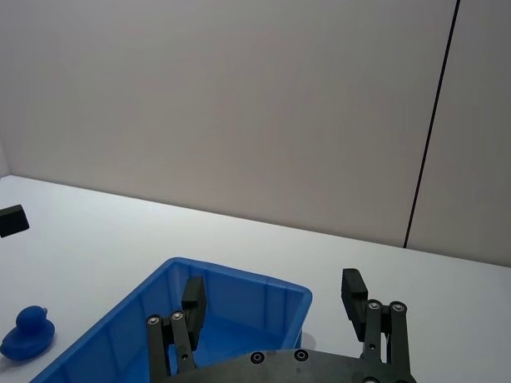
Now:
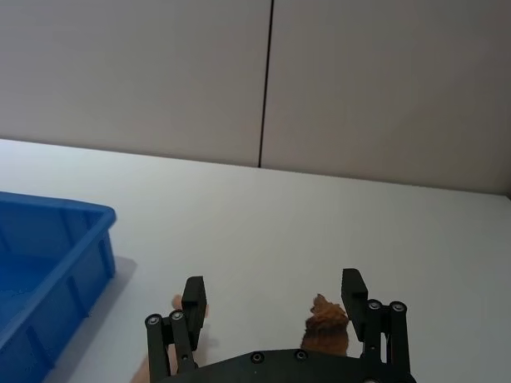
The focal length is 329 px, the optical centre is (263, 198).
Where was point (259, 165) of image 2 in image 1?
[404, 245]
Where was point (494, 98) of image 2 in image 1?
out of view
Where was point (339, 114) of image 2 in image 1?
[500, 202]
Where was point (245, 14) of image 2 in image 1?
[408, 113]
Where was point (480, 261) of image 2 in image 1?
out of view
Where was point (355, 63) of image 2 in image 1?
out of view
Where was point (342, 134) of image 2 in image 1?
[502, 222]
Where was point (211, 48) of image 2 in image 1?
[371, 141]
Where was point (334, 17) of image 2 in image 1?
[501, 114]
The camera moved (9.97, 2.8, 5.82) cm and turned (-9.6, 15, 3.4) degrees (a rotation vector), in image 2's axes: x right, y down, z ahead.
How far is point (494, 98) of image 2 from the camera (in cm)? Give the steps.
Match in image 1: out of view, so can't triangulate
Depth by eye ≈ 44.7 cm
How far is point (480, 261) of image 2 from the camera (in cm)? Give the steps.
Match in image 1: out of view, so can't triangulate
Depth by eye ≈ 38.0 cm
